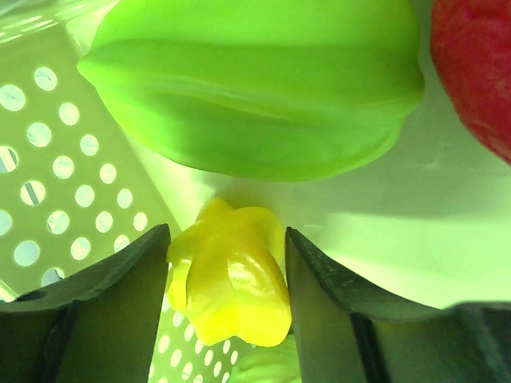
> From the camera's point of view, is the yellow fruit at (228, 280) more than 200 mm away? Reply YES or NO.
NO
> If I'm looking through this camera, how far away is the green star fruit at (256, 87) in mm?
roughly 73 mm
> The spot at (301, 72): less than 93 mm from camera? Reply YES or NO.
YES
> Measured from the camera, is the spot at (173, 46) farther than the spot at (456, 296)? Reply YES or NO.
NO
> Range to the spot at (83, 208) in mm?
roughly 138 mm
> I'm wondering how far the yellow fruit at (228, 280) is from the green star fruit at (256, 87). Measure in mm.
roughly 76 mm
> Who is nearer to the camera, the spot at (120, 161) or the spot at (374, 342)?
the spot at (374, 342)
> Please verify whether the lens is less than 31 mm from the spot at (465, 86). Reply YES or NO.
NO
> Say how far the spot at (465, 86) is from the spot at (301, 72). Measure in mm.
roughly 33 mm
